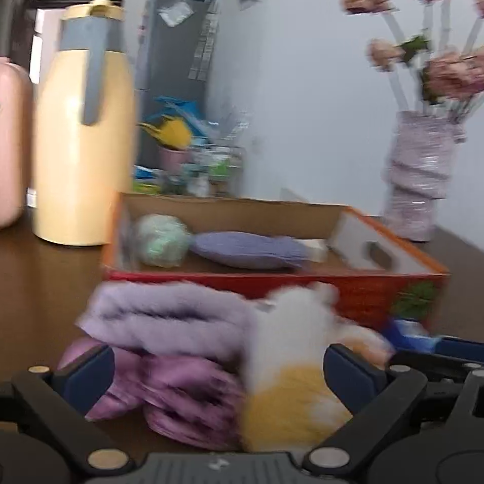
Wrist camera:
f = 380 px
Input: is the lilac towel @ (x=171, y=318) too wide for a gripper opening of 6 centimeters?
(A) Yes
(B) No
Output: B
Input: Is the lilac towel @ (x=171, y=318) closer to the camera or farther from it than the lavender towel @ (x=232, y=249)?
(A) closer
(B) farther
Output: A
